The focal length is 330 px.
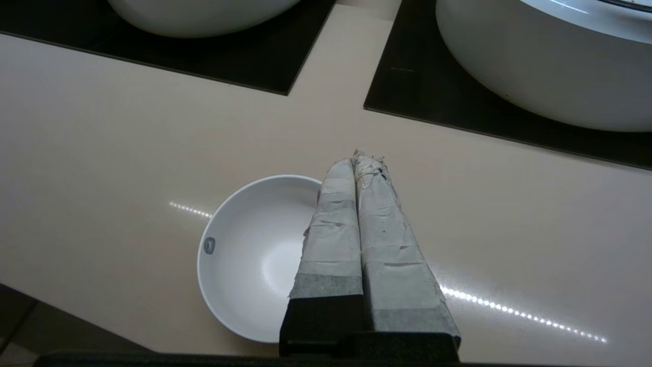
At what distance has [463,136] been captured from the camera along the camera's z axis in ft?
0.988

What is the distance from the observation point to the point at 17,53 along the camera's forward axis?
40.3 cm

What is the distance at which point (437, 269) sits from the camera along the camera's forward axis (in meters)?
0.249

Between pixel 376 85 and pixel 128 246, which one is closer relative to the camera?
pixel 128 246

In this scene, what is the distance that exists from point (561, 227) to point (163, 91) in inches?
15.69

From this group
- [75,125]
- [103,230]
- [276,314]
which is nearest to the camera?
[276,314]

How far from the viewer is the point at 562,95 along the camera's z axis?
10.25 inches

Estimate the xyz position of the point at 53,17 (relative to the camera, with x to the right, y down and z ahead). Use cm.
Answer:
(-36.2, -21.8, 43.1)

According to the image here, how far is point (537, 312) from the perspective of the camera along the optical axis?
0.755 ft

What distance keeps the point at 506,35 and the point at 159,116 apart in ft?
1.068

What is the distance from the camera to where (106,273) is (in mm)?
267

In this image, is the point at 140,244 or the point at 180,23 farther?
the point at 180,23

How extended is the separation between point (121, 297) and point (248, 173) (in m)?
0.141

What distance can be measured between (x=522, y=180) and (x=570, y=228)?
5.1cm

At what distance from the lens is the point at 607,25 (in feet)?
0.657

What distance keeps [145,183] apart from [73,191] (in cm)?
7.0

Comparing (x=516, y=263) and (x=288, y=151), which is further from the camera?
(x=288, y=151)

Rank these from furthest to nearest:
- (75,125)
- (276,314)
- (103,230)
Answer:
1. (75,125)
2. (103,230)
3. (276,314)

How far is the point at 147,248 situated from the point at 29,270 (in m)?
0.101

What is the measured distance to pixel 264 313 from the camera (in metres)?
0.233

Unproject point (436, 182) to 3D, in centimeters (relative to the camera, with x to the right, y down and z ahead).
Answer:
(9.3, -0.1, 28.2)

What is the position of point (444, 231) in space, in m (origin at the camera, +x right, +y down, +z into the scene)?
(0.093, 0.038, 0.262)

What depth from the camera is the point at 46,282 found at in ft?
0.878
